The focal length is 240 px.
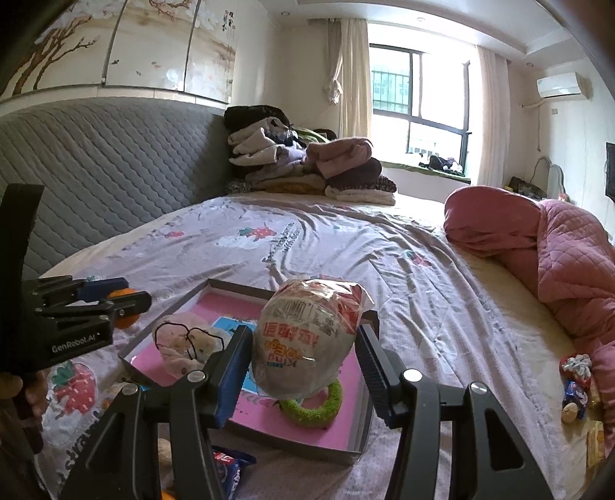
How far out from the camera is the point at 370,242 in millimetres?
637

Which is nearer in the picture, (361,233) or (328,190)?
(361,233)

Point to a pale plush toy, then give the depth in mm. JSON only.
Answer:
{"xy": [180, 342], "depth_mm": 244}

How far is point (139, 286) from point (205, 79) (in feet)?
5.250

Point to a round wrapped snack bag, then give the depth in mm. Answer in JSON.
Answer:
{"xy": [303, 346], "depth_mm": 100}

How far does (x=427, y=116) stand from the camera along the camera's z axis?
2.551 meters

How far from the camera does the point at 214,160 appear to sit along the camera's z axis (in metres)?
1.199

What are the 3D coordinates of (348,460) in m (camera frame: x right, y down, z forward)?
(0.039, 0.172, 0.158)

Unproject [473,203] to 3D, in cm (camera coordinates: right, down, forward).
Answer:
(58.2, -22.7, 64.3)

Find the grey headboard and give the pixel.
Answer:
(96, 169)

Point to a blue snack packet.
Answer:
(227,471)

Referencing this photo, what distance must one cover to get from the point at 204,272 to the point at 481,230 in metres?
0.816

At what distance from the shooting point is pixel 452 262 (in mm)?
518

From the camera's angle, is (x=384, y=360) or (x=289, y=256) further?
(x=289, y=256)

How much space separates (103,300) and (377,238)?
0.646 metres

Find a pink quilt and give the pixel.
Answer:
(557,253)

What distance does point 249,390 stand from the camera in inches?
9.40

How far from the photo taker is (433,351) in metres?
0.285

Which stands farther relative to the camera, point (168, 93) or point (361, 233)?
point (168, 93)

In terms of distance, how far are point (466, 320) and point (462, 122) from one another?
3.638 meters

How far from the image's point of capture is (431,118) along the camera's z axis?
100.28 inches

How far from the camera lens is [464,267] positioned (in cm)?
50.2
